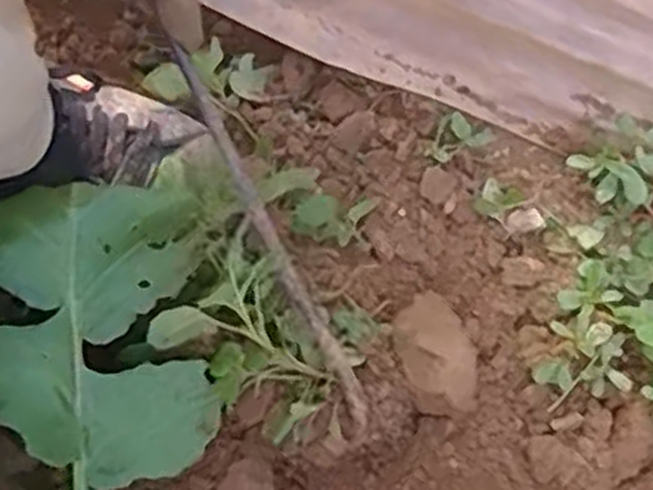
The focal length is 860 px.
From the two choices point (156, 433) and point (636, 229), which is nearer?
point (156, 433)

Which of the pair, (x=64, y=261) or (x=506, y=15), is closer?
(x=64, y=261)

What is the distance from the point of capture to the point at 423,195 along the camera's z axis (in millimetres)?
518

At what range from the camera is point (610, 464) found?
0.488 meters

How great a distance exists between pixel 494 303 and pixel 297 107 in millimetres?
168

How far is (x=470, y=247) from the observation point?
0.519m

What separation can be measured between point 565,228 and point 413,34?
14.6 centimetres

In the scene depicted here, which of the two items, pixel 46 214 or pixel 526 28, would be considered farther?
pixel 526 28

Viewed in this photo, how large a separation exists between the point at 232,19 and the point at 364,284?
176 millimetres

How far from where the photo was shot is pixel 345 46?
515 mm

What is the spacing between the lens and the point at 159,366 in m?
0.444

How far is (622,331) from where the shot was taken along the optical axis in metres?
0.485

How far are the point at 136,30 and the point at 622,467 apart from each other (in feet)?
1.311

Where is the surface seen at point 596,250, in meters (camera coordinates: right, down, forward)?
(0.155, 0.003, 0.498)

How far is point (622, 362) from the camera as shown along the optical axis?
0.495 meters

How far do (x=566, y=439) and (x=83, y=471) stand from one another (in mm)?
267

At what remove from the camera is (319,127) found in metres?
0.524

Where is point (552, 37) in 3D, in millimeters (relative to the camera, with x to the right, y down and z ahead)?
(127, -116, 486)

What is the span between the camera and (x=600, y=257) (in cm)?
49.6

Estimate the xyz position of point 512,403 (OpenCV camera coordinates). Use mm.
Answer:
(107, 91, 497)

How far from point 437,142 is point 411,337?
0.131 m
